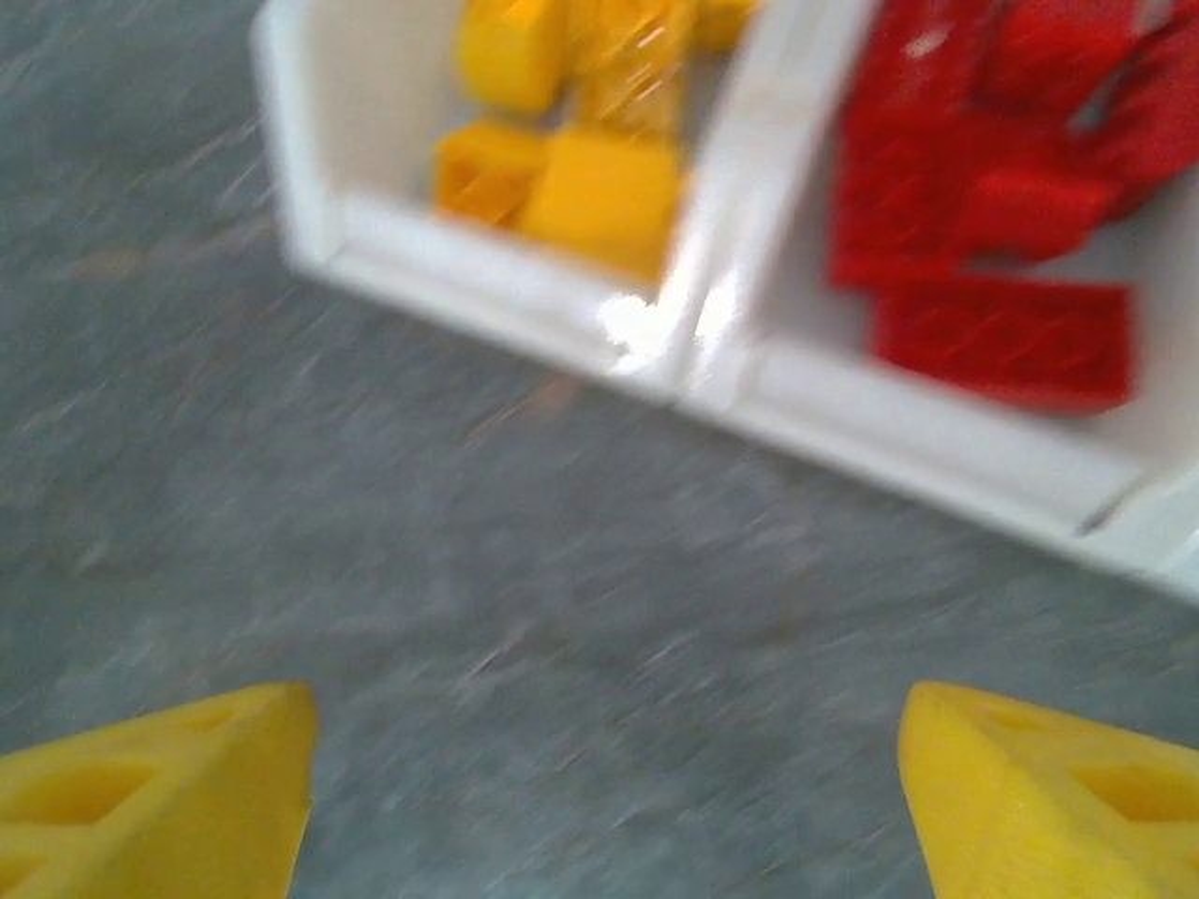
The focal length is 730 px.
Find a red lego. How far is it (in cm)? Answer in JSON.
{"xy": [1046, 347], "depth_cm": 19.2}
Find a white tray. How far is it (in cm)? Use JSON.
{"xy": [746, 341], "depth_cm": 17.3}
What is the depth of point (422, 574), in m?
0.224
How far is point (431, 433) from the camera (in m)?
0.231
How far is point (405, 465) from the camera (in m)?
0.230
